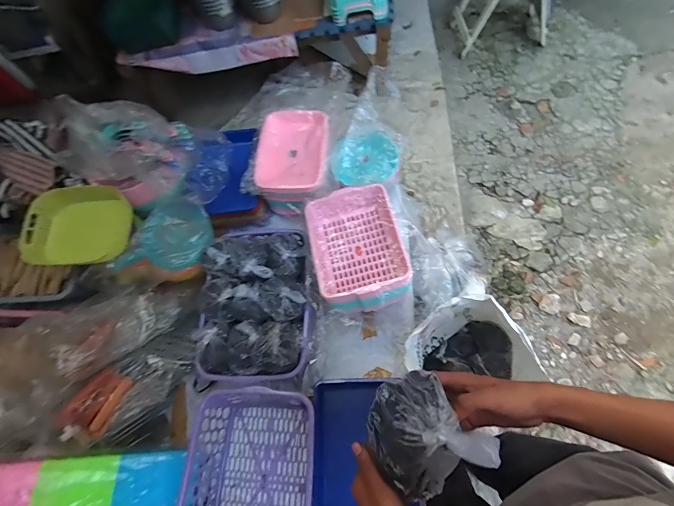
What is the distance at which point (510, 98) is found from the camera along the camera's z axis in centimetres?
176.2

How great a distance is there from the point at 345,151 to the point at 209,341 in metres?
0.714

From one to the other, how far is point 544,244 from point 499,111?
764mm

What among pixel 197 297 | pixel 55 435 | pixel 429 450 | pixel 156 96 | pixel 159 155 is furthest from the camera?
pixel 156 96

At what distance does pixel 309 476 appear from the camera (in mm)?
859

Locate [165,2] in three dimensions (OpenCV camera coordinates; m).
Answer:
(-0.825, -1.202, 1.603)

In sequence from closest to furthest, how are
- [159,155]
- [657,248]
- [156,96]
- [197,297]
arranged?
1. [159,155]
2. [197,297]
3. [657,248]
4. [156,96]

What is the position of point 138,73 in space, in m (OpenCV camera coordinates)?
(-0.995, -0.897, 1.673)

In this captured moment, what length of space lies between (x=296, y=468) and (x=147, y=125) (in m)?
1.012

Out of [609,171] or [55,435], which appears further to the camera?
[609,171]

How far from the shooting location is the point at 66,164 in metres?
1.041

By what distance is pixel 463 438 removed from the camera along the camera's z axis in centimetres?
36.2

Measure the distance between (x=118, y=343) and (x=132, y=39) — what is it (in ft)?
4.950

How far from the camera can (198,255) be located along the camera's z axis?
3.272ft

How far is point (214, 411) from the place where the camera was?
92.2cm

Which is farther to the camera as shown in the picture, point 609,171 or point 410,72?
point 410,72

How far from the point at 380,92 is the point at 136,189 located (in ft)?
2.804

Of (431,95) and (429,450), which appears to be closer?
(429,450)

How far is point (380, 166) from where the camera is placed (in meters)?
1.096

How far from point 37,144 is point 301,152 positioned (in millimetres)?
910

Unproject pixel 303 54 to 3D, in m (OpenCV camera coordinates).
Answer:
(-0.203, -1.198, 2.018)

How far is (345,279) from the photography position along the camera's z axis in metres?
0.929

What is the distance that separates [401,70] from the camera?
5.996ft
